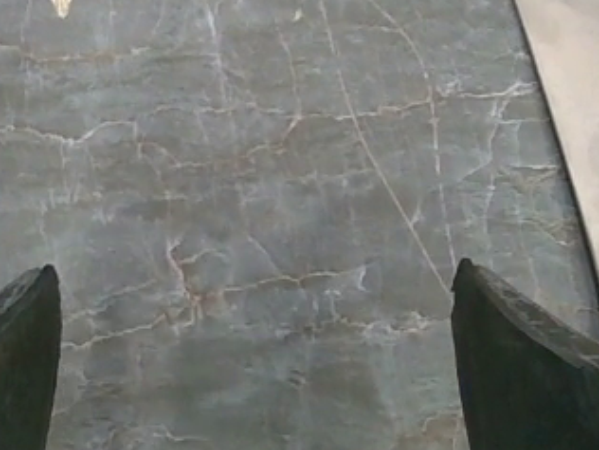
Pixel (425, 95) appears at a camera distance of 22.7 cm.
Along the camera's viewing axis, pixel (131, 207) is 20.7 cm out.
Between pixel (393, 101) and pixel (425, 95), the distance is 0.9 cm.
The estimated depth of pixel (482, 209) from the camera is 22.1 cm.
The depth of pixel (345, 380) is 20.4 cm.
The estimated depth of pixel (131, 105) from the camera is 21.4 cm.
